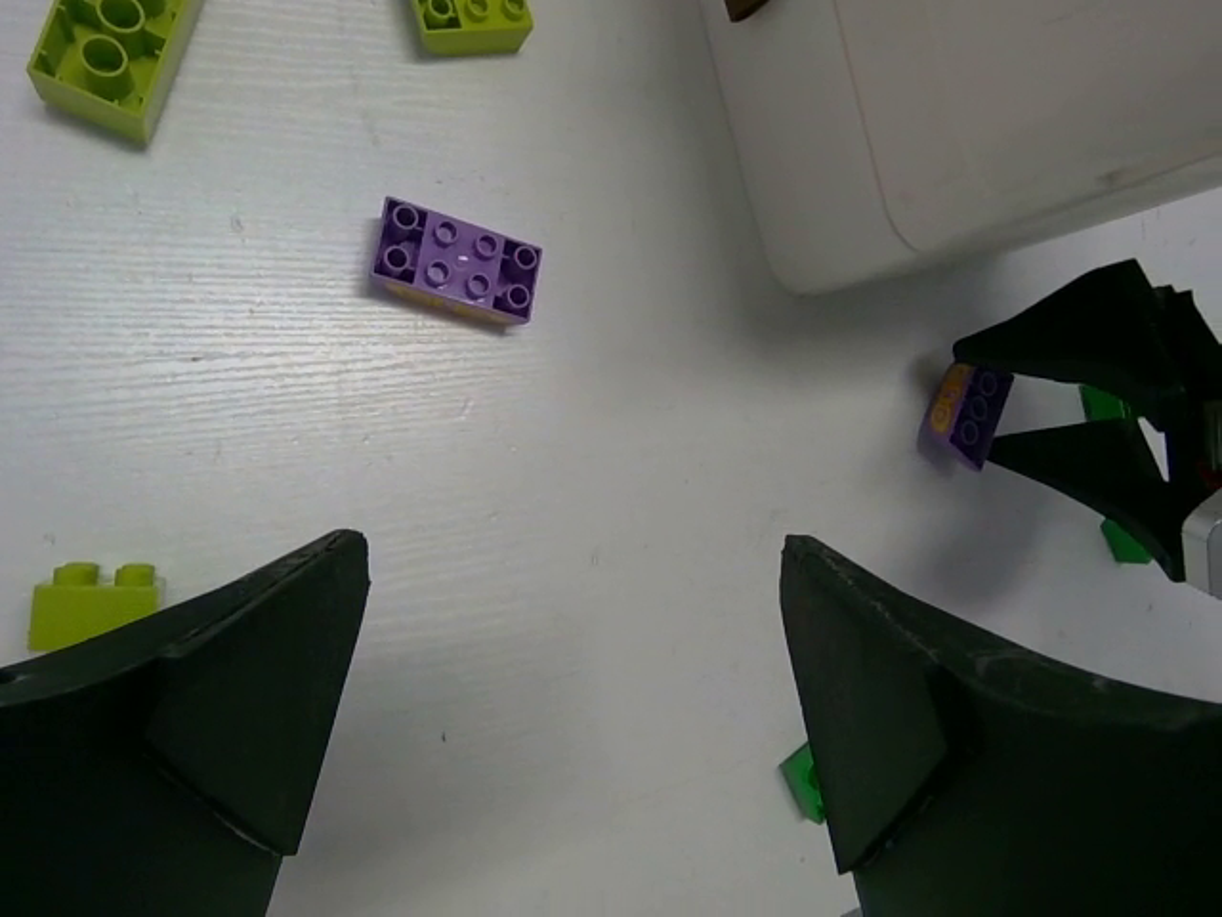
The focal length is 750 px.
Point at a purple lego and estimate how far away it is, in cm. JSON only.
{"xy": [443, 262], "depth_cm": 28.2}
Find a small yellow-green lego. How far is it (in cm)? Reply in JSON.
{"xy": [79, 606], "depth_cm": 21.9}
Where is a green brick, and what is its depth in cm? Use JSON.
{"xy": [107, 56], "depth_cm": 24.2}
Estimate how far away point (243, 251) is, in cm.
27.1
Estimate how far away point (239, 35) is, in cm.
27.3
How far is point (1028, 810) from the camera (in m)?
0.06
